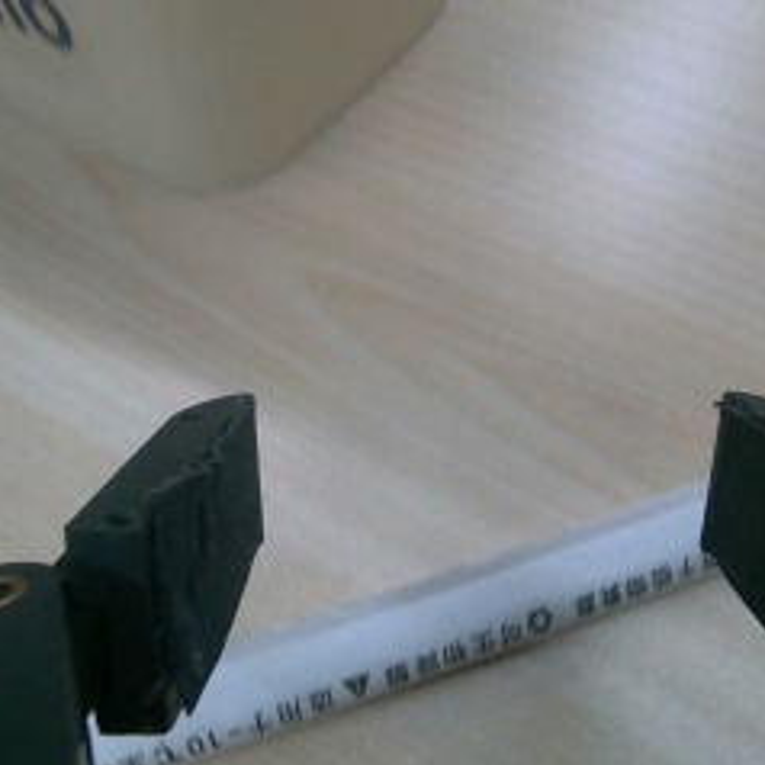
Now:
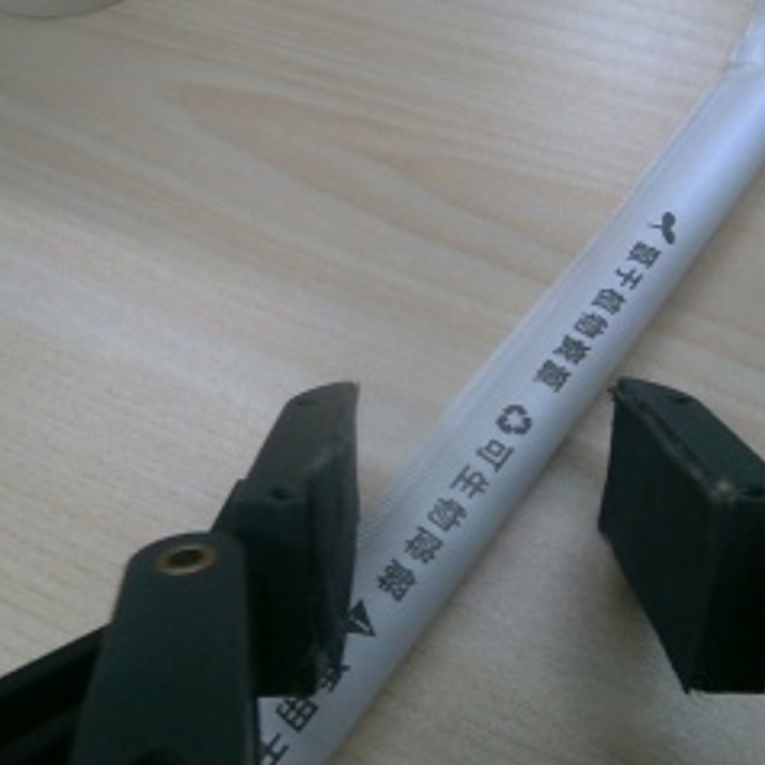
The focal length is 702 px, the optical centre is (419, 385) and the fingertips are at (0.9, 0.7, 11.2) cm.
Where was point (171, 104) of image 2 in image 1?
[301, 289]
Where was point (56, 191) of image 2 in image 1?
[201, 362]
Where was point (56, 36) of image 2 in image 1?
[202, 212]
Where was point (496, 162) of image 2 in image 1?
[582, 382]
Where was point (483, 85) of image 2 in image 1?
[570, 305]
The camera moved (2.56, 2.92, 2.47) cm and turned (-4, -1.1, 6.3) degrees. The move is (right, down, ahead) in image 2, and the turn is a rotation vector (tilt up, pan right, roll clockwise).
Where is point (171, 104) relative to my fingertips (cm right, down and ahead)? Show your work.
Match in image 1: (301, 289)
Lens distortion: small
Without the rotation = (301, 289) rotated by (4, 1.1, -6.3) degrees = (301, 252)
Disparity in y = 252 - 104 = 148 px
Pixels from centre = 252 - 385 = -133 px
Depth = (focal length * move down - pixels from centre * move ahead) / disparity = (702 * 2.92 - (-133) * 2.47) / 148 = (2049.84 - (-328.51)) / 148 = 2378.35 / 148 = 16.1 cm
Right of the camera = (x - centre x) * depth / focal length = (171 - 419) * 16.1 / 702 = -5.7 cm
Down from the camera = (y - centre y) * depth / focal length = (104 - 385) * 16.1 / 702 = -6.4 cm
Offset = (right, down, depth) - fingertips = (-5.7, -6.4, 16.1) - (0.9, 0.7, 11.2) = (-6.6, -7.1, 4.9) cm
Between the fingers? no
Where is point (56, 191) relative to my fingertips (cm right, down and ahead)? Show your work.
Match in image 1: (201, 362)
Lens distortion: small
Without the rotation = (201, 362) rotated by (4, 1.1, -6.3) degrees = (211, 336)
Disparity in x = 211 - 56 = 155 px
Pixels from centre = 211 - 419 = -208 px
Depth = (focal length * move right - pixels from centre * move ahead) / disparity = (702 * 2.56 - (-208) * 2.47) / 155 = (1797.12 - (-513.76)) / 155 = 2310.88 / 155 = 14.9 cm
Right of the camera = (x - centre x) * depth / focal length = (56 - 419) * 14.9 / 702 = -7.7 cm
Down from the camera = (y - centre y) * depth / focal length = (191 - 385) * 14.9 / 702 = -4.1 cm
Offset = (right, down, depth) - fingertips = (-7.7, -4.1, 14.9) - (0.9, 0.7, 11.2) = (-8.6, -4.8, 3.7) cm
Between the fingers? no
